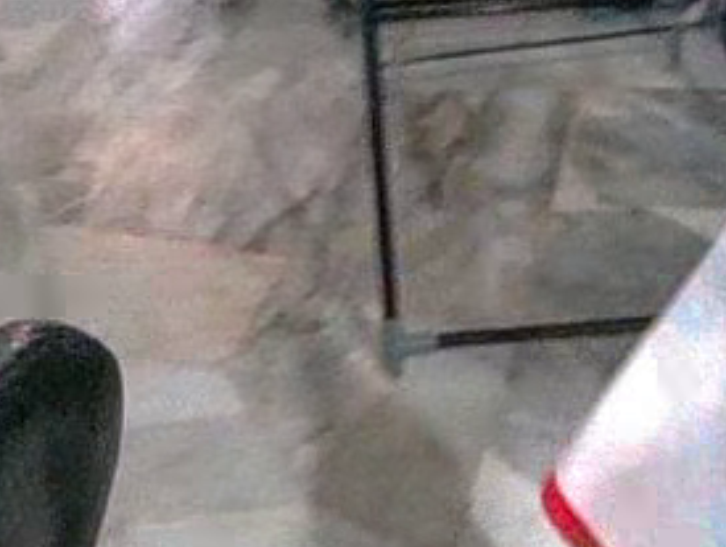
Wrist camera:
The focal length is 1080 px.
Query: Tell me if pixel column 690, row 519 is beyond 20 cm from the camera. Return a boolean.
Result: true
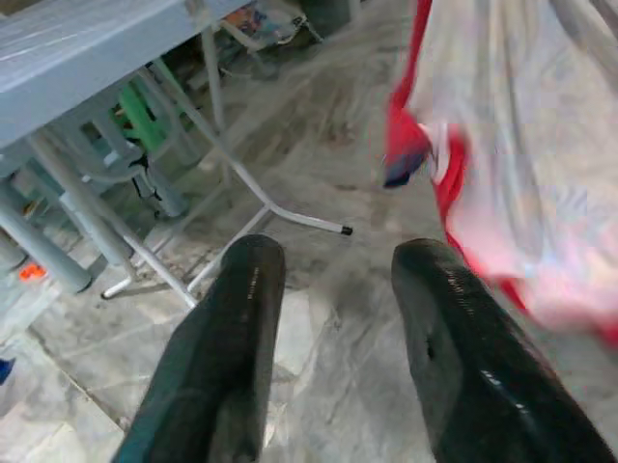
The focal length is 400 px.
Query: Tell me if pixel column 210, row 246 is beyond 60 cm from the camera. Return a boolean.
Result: true
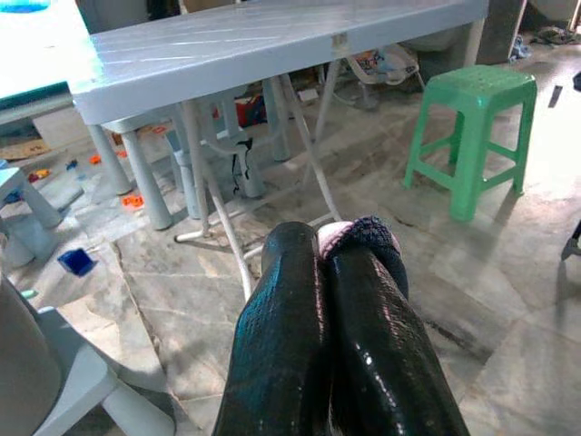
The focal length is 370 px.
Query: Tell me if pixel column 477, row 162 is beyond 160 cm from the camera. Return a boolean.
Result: false
